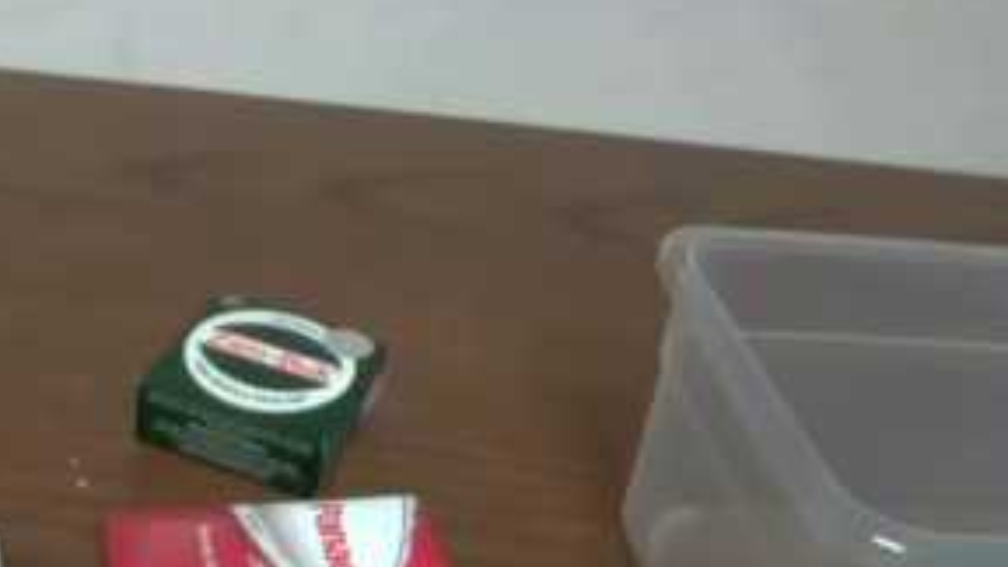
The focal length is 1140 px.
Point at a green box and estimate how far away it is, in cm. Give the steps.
Pixel: (253, 397)
Edges: (160, 353), (354, 423)
Apparent span = √((354 - 160)² + (423 - 353)²) = 206 px
Physical span ≈ 6.7 cm
Distance = focal length × physical span / apparent span = 1140 × 6.7 / 206 = 37.1 cm
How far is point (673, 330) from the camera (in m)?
0.315
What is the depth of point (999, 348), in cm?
36.3
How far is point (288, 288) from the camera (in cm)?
46.0
